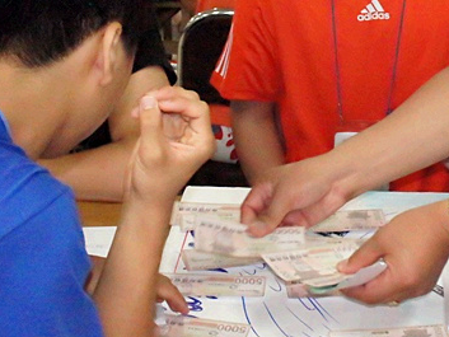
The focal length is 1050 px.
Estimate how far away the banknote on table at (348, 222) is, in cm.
178.0
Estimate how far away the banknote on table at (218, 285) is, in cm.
157.8
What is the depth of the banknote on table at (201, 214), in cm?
181.0
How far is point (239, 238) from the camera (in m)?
1.709
